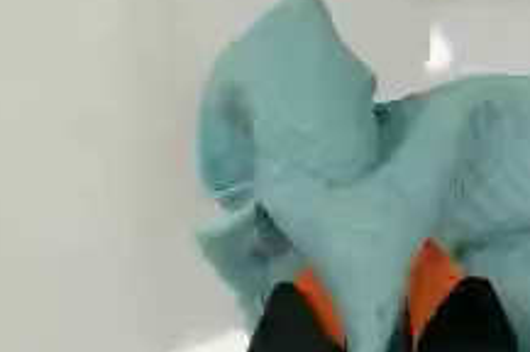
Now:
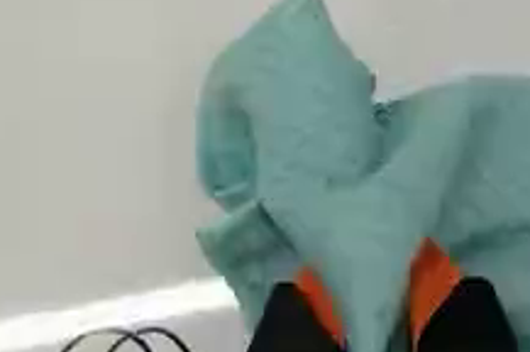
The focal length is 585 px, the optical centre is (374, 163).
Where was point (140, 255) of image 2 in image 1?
out of view
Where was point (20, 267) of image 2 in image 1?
out of view
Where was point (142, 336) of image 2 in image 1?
out of view
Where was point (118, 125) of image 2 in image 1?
out of view
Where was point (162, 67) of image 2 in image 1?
out of view
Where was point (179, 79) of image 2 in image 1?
out of view
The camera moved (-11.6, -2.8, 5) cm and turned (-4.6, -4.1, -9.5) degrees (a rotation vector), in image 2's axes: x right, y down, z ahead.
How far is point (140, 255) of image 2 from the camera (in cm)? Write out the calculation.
Same point in image 1: out of view, so can't triangulate
Depth by eye ≈ 27.1 cm
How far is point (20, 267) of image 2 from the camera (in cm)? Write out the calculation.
Same point in image 1: out of view, so can't triangulate
Depth by eye ≈ 26.9 cm
